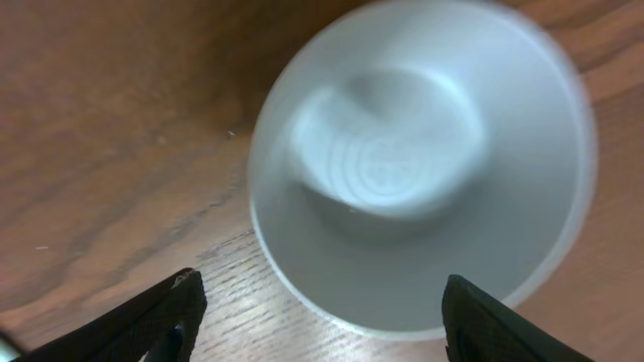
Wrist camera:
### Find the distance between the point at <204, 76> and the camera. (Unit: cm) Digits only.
14.0

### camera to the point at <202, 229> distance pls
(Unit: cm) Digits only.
15.5

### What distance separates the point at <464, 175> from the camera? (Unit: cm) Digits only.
15.4

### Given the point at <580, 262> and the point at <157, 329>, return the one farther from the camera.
point at <580, 262>

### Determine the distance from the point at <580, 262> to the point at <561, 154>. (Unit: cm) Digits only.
8.8

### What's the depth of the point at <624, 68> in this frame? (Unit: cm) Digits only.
15.1

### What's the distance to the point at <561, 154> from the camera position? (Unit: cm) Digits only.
12.3

